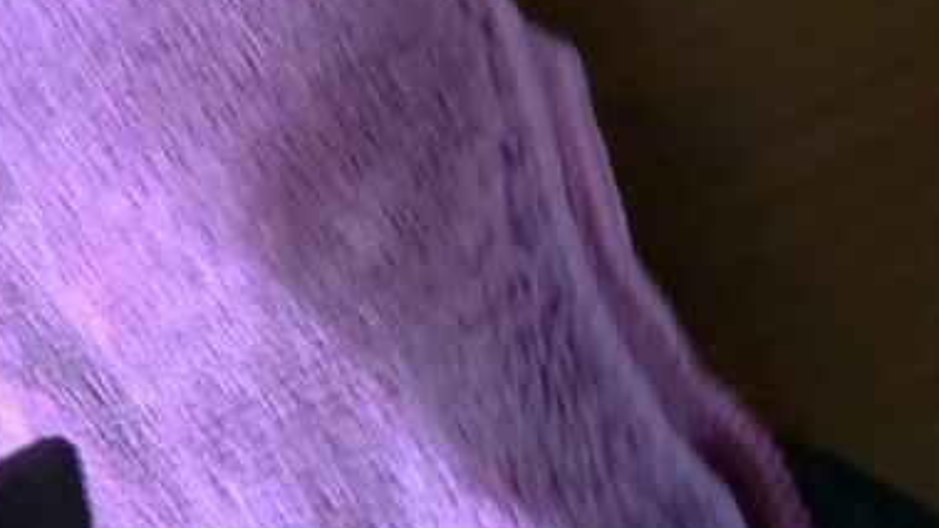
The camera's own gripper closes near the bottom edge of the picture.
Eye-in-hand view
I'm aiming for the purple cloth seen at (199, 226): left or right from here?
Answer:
Left.
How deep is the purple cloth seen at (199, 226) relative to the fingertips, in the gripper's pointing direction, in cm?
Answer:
Roughly 4.7 cm.
